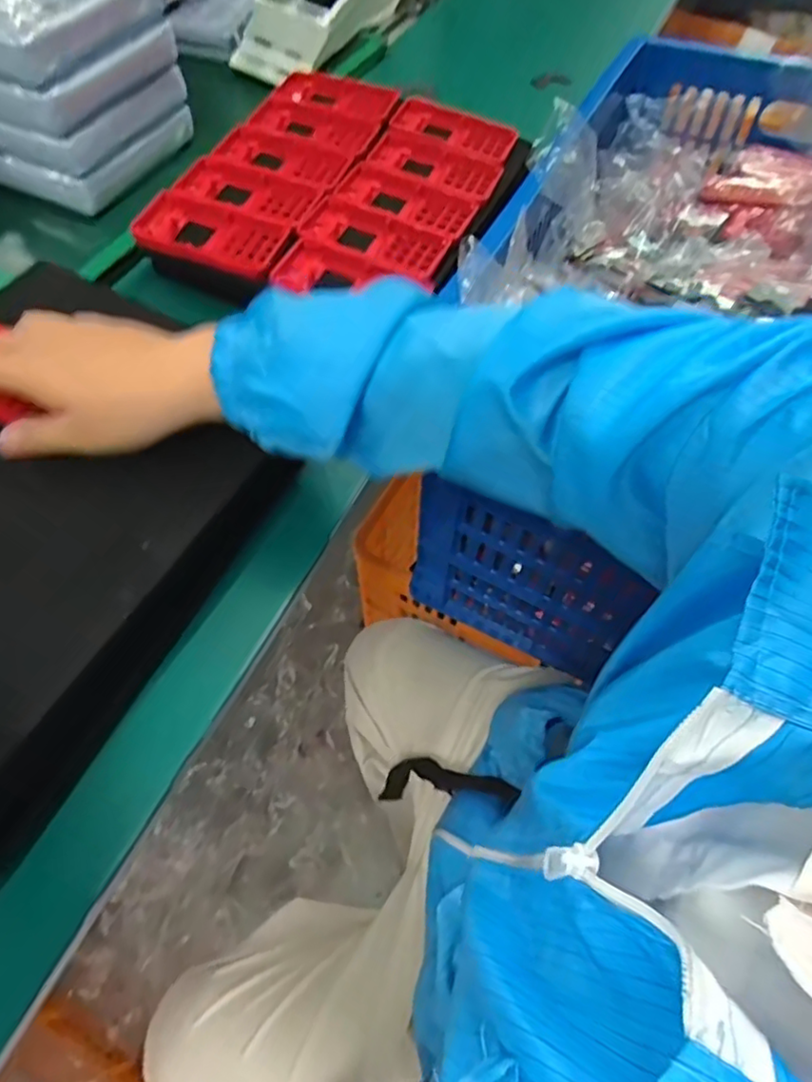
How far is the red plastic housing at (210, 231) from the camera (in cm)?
53.0
